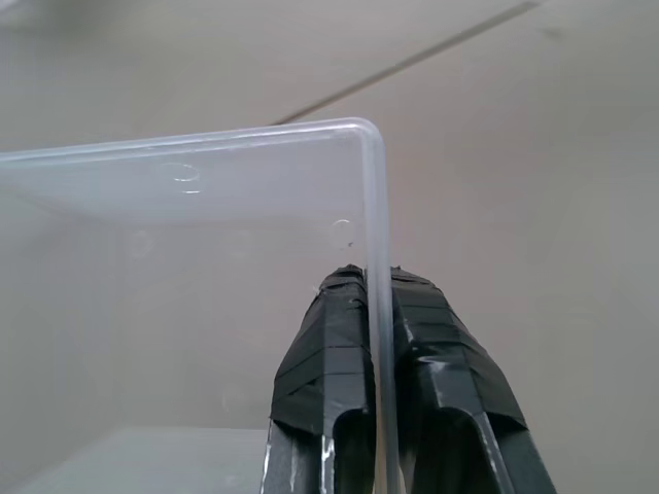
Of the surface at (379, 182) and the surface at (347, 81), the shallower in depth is the surface at (379, 182).
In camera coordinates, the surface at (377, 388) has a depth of 0.070 m.
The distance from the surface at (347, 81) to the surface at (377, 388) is 0.152 m.
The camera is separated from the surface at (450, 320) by 0.068 m.
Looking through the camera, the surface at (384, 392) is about 0.070 m away.
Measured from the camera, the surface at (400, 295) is 0.074 m away.
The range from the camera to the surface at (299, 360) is 0.065 m.
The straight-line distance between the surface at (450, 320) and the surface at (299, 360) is 0.026 m.
